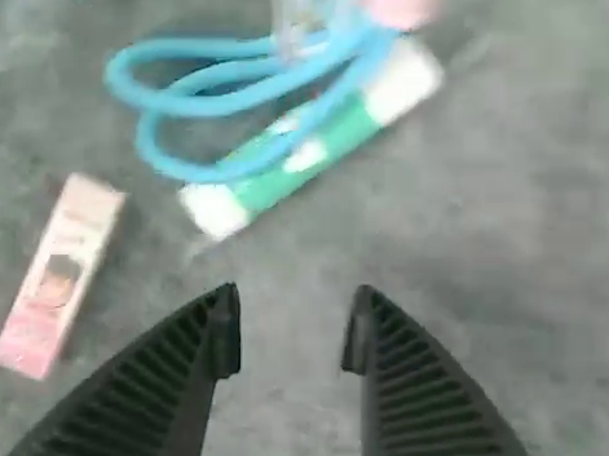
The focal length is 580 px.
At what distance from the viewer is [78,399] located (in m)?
0.092

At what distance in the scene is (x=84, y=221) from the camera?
16.5 cm

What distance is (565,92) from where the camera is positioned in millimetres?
186

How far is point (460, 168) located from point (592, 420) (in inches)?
3.49

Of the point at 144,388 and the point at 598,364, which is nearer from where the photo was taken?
the point at 144,388

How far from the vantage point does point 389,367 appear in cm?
10.6

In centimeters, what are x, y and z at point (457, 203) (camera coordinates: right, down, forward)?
(4.8, -0.8, 18.4)

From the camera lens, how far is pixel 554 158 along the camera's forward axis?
0.610 ft

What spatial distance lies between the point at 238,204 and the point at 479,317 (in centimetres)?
8.3

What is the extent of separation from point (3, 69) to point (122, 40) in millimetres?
37

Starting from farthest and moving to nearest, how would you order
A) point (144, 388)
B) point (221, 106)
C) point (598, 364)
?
point (598, 364) → point (221, 106) → point (144, 388)

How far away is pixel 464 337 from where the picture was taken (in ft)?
0.605

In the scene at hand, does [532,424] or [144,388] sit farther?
[532,424]

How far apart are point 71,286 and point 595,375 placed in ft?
0.527

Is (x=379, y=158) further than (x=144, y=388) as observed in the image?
Yes

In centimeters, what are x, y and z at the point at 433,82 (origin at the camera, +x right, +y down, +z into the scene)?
(4.0, -4.5, 18.1)

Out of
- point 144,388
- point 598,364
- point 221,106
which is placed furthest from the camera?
point 598,364

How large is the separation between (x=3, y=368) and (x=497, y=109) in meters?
0.173

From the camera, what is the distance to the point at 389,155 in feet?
0.600

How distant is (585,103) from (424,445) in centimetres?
14.1

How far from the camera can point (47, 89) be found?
17.8cm

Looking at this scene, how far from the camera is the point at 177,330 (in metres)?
0.114

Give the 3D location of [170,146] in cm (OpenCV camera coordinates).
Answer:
(-4.2, -2.5, 17.9)
